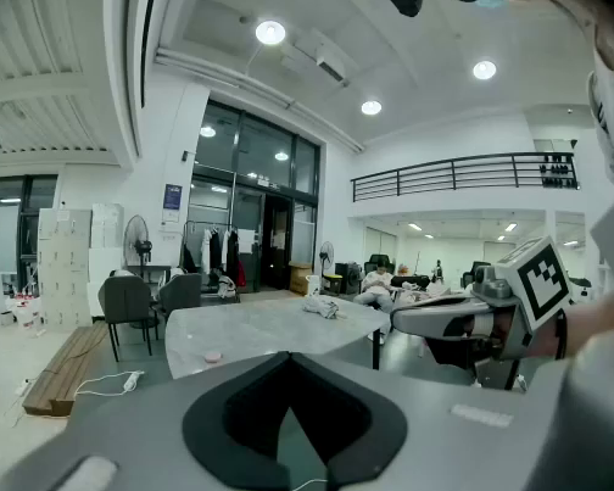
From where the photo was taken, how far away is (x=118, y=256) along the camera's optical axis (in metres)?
1.829

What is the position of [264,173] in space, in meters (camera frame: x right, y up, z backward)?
(-0.993, 1.768, -4.280)

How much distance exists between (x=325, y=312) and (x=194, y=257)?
3078 mm

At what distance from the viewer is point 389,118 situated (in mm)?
4411

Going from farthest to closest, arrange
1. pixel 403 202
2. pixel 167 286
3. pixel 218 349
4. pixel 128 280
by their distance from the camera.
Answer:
pixel 403 202 > pixel 167 286 > pixel 128 280 > pixel 218 349

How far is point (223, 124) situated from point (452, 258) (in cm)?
757.9

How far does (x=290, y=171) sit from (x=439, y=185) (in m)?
3.757

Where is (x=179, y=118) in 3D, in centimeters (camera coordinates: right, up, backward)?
(-227.9, 244.4, -261.2)

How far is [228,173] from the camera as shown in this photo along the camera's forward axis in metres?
3.573

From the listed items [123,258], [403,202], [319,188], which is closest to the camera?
[123,258]

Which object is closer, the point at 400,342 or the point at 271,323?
the point at 271,323

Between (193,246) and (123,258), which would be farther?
(193,246)

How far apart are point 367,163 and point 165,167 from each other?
17.745 feet

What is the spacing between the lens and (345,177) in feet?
18.724

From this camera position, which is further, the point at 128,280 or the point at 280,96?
the point at 280,96

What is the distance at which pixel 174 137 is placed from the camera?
2.598 m

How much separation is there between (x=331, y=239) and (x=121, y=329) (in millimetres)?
4998

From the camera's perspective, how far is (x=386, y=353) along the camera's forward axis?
1.822m

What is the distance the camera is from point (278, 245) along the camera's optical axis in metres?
4.815

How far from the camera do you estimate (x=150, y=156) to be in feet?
7.699

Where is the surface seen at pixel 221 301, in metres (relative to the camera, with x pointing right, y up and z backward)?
(-1.627, -1.055, -3.140)

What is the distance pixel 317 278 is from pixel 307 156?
4.850m

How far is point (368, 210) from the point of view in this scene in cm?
536.8
